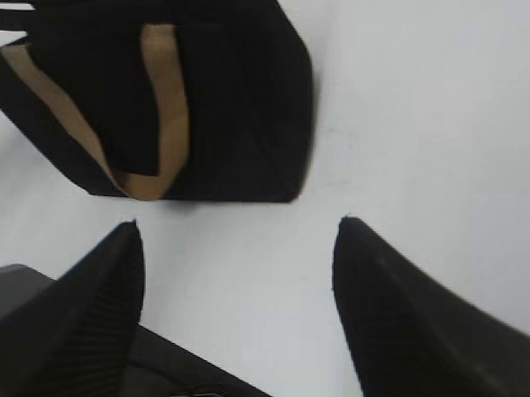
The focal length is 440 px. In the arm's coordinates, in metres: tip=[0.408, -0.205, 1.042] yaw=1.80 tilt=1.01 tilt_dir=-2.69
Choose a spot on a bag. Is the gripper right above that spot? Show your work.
Bag: at (160, 82)
Going straight down, the gripper lands at: (345, 366)
Error right in the image ≈ -0.090 m
Error up in the image ≈ 0.174 m
Image right, in the arm's axes = (cos(yaw), sin(yaw)) = (cos(1.80), sin(1.80)) = (-0.227, 0.974)
Image up, in the arm's axes = (-sin(yaw), cos(yaw)) = (-0.974, -0.227)
Move = error right · image right + error up · image up = -0.090 · (-0.227, 0.974) + 0.174 · (-0.974, -0.227) = (-0.149, -0.127) m
New position = tip + move = (0.408, -0.205) + (-0.149, -0.127) = (0.259, -0.332) m
Distance to move = √((-0.149)² + (-0.127)²) = 0.196 m
Lined up (within 0.02 m)? 0.196 ≥ 0.02, so no
